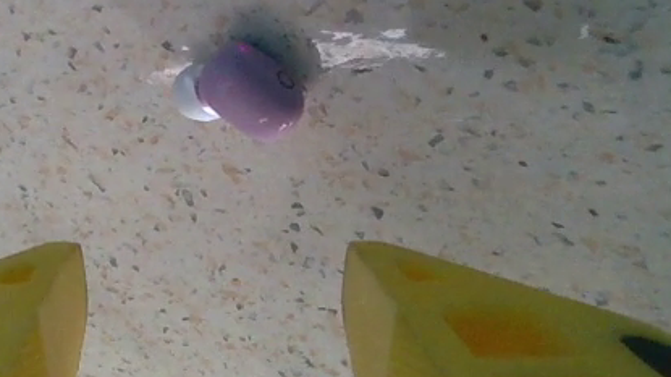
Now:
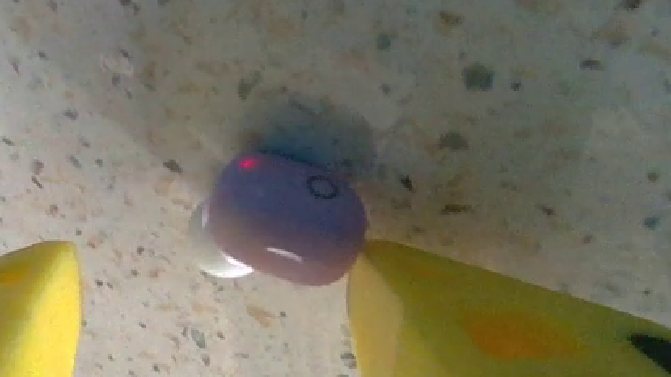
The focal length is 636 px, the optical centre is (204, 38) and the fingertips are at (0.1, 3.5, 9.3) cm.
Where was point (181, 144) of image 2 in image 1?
[173, 27]
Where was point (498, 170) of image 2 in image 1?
[385, 38]
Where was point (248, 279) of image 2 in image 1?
[221, 135]
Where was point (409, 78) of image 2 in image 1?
out of view
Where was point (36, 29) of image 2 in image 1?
out of view
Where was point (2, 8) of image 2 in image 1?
out of view
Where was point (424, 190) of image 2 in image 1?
[338, 56]
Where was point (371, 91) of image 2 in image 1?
out of view
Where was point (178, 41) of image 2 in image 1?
out of view
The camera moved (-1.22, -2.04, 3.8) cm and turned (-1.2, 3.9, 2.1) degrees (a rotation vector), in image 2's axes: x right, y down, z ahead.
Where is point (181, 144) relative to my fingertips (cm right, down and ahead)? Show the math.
In image 1: (173, 27)
Lens distortion: small
Without the rotation = (173, 27) rotated by (1.2, -3.9, -2.1) degrees = (129, 16)
Parallax in y = 16 - 144 = -128 px
Pixels from centre = 16 - 38 = -22 px
Depth = (focal length × move down - pixels from centre × move ahead) / parallax = (636 × (-2.04) - (-22) × 3.8) / (-128) = (-1297.44 - (-83.6)) / (-128) = -1213.84 / (-128) = 9.5 cm
Right of the camera = (x - centre x) × depth / focal length = (181 - 204) × 9.5 / 636 = -0.3 cm
Down from the camera = (y - centre y) × depth / focal length = (144 - 38) × 9.5 / 636 = 1.6 cm
From the fingertips = (right, down, depth) - fingertips = (-0.3, 1.6, 9.5) - (0.1, 3.5, 9.3) = (-0.4, -1.9, 0.2) cm
Is that point where the fingertips would close? maybe
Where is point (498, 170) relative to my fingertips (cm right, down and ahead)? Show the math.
In image 1: (385, 38)
Lens distortion: small
Without the rotation = (385, 38) rotated by (1.2, -3.9, -2.1) degrees = (339, 19)
Parallax in x = 339 - 498 = -159 px
Pixels from centre = 339 - 204 = 135 px
Depth = (focal length × move right - pixels from centre × move ahead) / parallax = (636 × (-1.22) - 135 × 3.8) / (-159) = (-775.92 - 513) / (-159) = -1288.92 / (-159) = 8.1 cm
Right of the camera = (x - centre x) × depth / focal length = (498 - 204) × 8.1 / 636 = 3.7 cm
Down from the camera = (y - centre y) × depth / focal length = (170 - 38) × 8.1 / 636 = 1.7 cm
From the fingertips = (right, down, depth) - fingertips = (3.7, 1.7, 8.1) - (0.1, 3.5, 9.3) = (3.6, -1.8, -1.2) cm
Is that point where the fingertips would close? no
